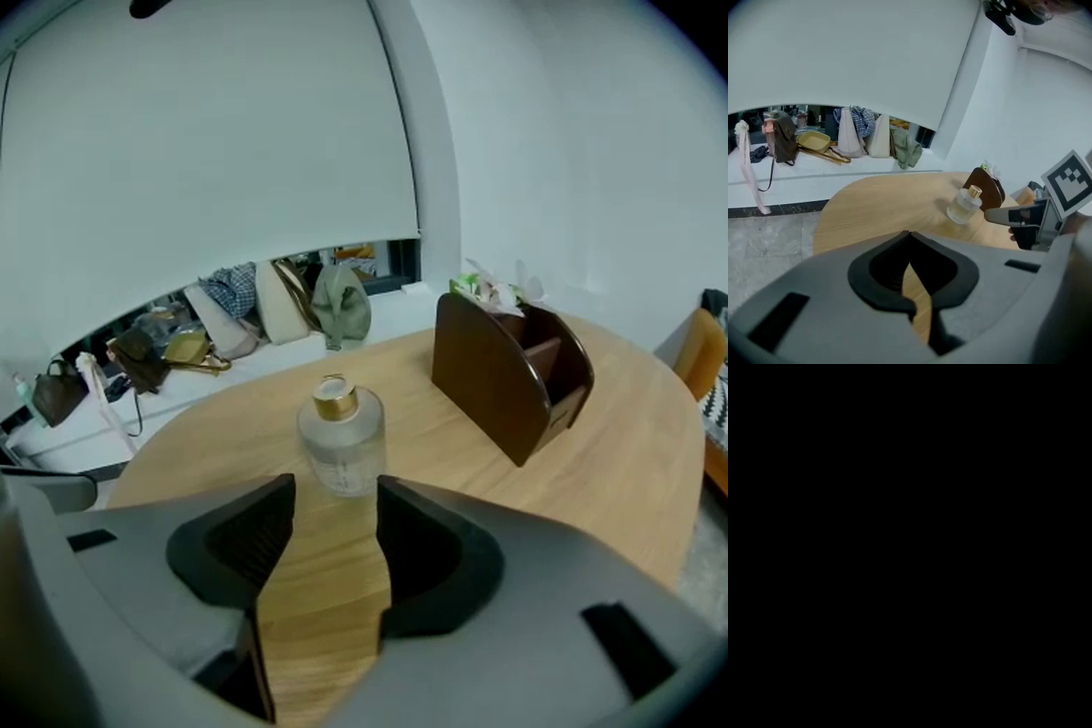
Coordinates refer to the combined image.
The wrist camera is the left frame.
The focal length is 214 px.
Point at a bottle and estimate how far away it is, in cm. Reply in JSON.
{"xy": [341, 438], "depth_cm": 13.4}
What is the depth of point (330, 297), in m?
0.570
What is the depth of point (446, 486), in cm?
15.8
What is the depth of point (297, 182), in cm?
59.3
